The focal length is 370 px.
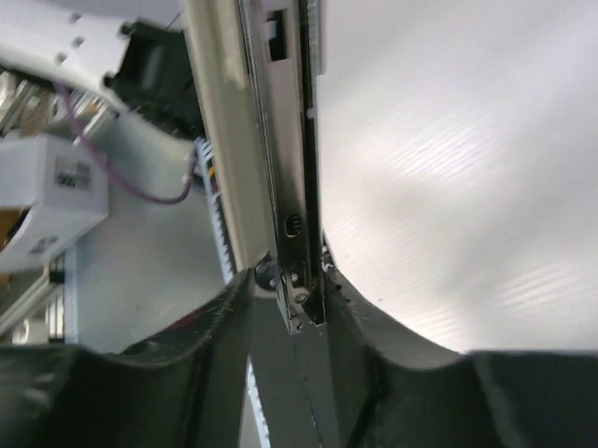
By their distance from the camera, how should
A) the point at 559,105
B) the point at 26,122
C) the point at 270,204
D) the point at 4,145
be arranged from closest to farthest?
the point at 270,204
the point at 559,105
the point at 4,145
the point at 26,122

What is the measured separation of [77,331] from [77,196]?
0.21m

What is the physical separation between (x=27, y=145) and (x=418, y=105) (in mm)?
552

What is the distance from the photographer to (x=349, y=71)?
13.80 inches

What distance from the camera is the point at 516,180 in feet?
0.80

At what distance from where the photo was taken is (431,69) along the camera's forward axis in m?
0.30

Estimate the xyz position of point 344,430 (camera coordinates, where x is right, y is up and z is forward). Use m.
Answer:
(0.012, -0.056, 0.099)

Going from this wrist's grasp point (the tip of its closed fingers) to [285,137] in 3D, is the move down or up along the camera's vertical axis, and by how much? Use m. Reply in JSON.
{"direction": "up", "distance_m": 0.045}

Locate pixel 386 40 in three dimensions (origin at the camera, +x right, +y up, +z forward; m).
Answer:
(0.080, 0.170, 0.332)

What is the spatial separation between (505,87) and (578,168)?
78mm

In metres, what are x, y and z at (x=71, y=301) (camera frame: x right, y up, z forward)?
(-0.380, -0.124, 0.606)

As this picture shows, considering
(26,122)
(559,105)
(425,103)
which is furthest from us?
(26,122)

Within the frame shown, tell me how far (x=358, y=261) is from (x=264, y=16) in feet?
0.79

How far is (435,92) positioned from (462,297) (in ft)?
0.53

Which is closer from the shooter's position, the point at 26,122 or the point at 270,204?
the point at 270,204

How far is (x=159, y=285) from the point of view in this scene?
0.47 metres

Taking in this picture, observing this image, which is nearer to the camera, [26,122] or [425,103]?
[425,103]

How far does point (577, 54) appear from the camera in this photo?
0.774 ft

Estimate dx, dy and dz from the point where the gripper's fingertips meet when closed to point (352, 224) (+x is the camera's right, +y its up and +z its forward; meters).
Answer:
(0.050, 0.022, 0.167)

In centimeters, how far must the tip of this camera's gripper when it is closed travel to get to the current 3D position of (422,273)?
15.5

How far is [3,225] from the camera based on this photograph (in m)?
0.65

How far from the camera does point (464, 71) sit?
0.28 m

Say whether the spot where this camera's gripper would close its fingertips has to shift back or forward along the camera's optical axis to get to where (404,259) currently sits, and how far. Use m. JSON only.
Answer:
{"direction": "forward", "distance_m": 0.132}

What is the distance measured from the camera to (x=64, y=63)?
0.29 m

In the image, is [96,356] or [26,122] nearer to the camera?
[96,356]

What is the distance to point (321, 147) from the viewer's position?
0.35 metres

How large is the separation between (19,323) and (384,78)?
2.589ft
